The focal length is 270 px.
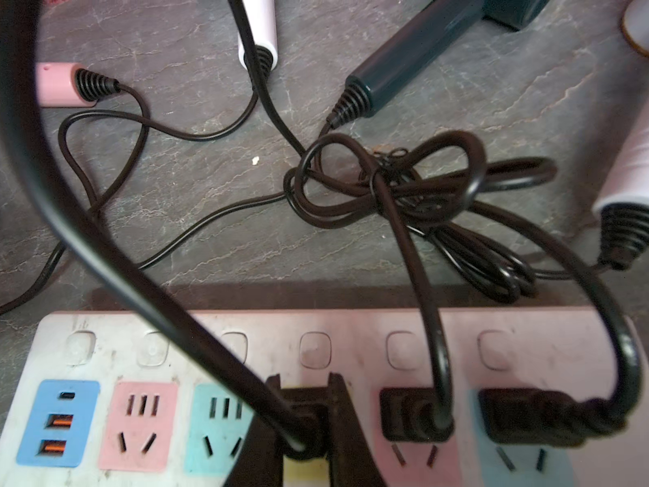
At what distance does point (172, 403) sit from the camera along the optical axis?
12.7 cm

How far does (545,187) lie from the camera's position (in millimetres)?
190

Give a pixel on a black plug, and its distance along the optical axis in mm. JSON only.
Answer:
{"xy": [305, 425], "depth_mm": 70}

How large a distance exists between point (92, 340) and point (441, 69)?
30.1cm

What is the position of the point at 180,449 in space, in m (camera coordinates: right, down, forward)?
(-0.065, 0.087, 0.121)

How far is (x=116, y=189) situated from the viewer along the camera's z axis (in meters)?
0.203

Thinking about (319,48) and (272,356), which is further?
(319,48)

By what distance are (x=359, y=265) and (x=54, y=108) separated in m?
0.317

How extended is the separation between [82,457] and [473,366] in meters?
0.183

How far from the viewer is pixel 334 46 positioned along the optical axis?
0.249 m

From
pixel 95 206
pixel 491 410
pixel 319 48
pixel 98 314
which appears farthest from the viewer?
pixel 319 48

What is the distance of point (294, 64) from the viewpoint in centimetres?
24.4

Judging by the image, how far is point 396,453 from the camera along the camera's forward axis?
11.8 centimetres

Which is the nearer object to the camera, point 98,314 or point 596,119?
point 98,314

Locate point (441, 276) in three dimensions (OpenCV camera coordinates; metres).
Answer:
(0.071, 0.018, 0.173)

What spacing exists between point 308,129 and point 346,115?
0.034m

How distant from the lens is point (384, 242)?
18.2 centimetres

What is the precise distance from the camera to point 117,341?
5.42 inches
